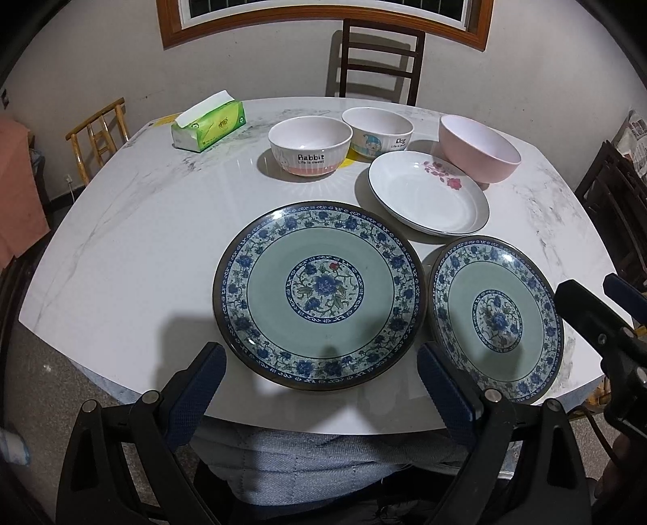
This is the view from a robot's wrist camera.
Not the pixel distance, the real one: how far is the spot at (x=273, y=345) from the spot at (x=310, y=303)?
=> 52 mm
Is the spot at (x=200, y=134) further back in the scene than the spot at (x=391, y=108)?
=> No
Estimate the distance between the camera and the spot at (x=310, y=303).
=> 227 mm
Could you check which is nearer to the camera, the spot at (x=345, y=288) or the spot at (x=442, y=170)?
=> The spot at (x=345, y=288)
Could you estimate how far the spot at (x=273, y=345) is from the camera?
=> 201 mm
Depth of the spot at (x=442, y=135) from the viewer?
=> 305 mm
